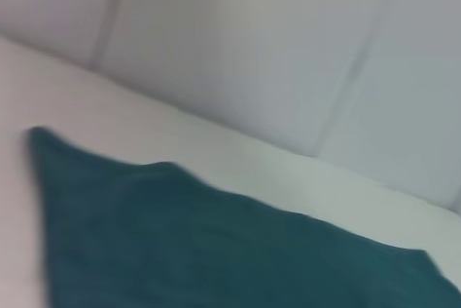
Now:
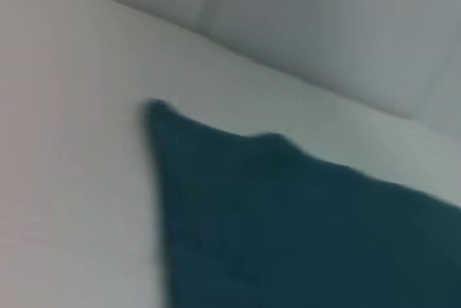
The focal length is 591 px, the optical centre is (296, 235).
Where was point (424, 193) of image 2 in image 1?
[325, 222]
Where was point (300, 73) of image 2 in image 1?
[201, 112]
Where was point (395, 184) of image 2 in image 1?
[297, 214]
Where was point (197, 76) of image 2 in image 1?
[92, 109]
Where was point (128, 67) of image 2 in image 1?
[15, 98]
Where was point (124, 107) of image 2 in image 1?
[8, 134]
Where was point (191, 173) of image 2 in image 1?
[79, 196]
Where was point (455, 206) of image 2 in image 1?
[356, 234]
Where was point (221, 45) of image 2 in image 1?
[119, 83]
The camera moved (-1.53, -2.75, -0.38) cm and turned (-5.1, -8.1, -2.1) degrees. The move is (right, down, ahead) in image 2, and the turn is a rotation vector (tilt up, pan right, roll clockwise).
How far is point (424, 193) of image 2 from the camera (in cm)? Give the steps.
Match in image 1: (325, 222)
Lens distortion: small
Without the rotation = (325, 222) rotated by (5.1, 8.1, 2.1) degrees = (412, 171)
Disparity in y = 171 - 193 = -22 px
Pixels from centre = 171 - 235 = -64 px
Depth = (focal length * move down - pixels from centre * move ahead) / disparity = (591 * (-2.75) - (-64) * (-0.38)) / (-22) = (-1625.25 - 24.32) / (-22) = -1649.57 / (-22) = 75.0 cm
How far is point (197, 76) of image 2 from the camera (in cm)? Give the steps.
Match in image 1: (92, 109)
Lens distortion: small
Without the rotation = (92, 109) rotated by (5.1, 8.1, 2.1) degrees = (184, 53)
Disparity in y = 53 - 76 = -23 px
Pixels from centre = 53 - 235 = -182 px
Depth = (focal length * move down - pixels from centre * move ahead) / disparity = (591 * (-2.75) - (-182) * (-0.38)) / (-23) = (-1625.25 - 69.16) / (-23) = -1694.41 / (-23) = 73.7 cm
